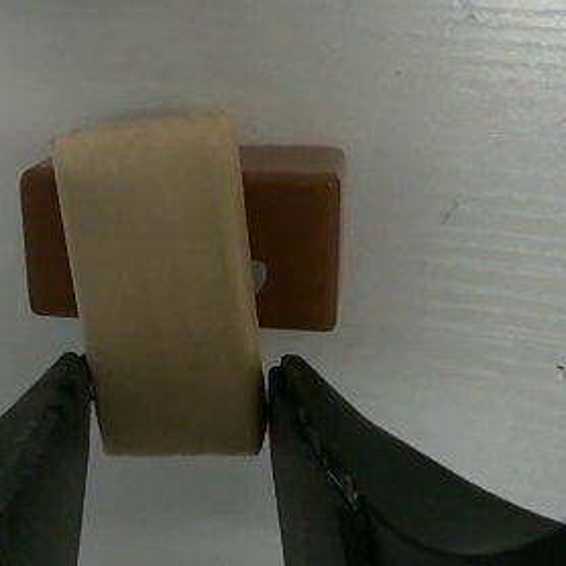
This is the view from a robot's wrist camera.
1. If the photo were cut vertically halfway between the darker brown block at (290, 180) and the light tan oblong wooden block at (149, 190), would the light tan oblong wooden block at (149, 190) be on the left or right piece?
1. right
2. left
2.
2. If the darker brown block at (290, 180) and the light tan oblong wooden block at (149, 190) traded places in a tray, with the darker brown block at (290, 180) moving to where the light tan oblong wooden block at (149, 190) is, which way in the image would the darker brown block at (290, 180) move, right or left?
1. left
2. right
1.
